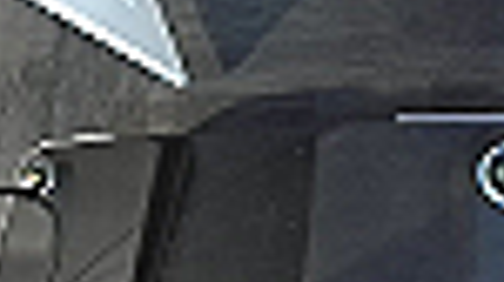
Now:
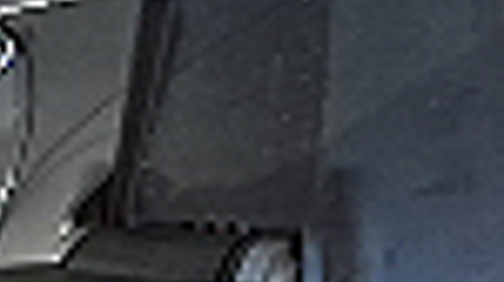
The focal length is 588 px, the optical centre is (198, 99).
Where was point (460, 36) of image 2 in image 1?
[416, 209]
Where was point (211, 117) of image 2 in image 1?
[213, 256]
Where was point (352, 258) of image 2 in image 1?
out of view
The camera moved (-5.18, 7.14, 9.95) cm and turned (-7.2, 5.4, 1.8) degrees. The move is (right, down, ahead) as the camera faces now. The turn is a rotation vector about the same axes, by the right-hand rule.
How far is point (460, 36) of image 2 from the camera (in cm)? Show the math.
Same point in image 1: (416, 209)
Lens distortion: small
Without the rotation = (416, 209) rotated by (7.2, -5.4, -1.8) degrees = (354, 126)
Parallax in x = 354 - 460 = -106 px
Pixels from centre = 354 - 198 = 156 px
Depth = (focal length × move right - pixels from centre × move ahead) / parallax = (588 × (-5.18) - 156 × 9.95) / (-106) = (-3045.84 - 1552.2) / (-106) = -4598.04 / (-106) = 43.4 cm
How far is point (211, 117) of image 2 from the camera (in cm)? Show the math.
Same point in image 1: (213, 256)
Lens distortion: small
Without the rotation = (213, 256) rotated by (7.2, -5.4, -1.8) degrees = (161, 180)
Parallax in y = 180 - 117 = 63 px
Pixels from centre = 180 - 99 = 81 px
Depth = (focal length × move down - pixels from centre × move ahead) / parallax = (588 × 7.14 - 81 × 9.95) / 63 = (4198.32 - 805.95) / 63 = 3392.37 / 63 = 53.8 cm
